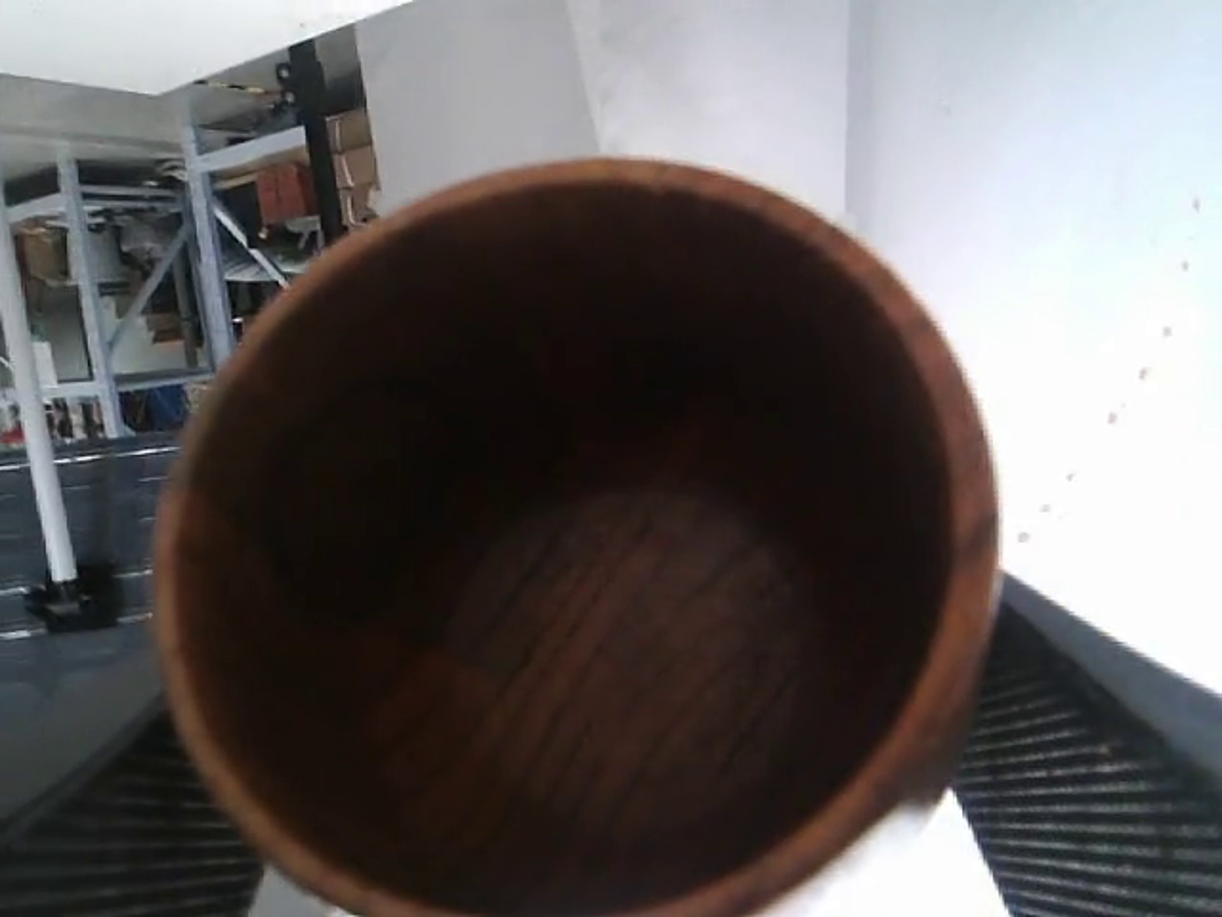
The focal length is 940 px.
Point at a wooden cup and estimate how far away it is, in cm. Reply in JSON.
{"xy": [575, 554], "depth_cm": 12.5}
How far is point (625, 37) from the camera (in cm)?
55.7
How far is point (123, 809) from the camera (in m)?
0.080
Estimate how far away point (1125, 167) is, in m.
0.451
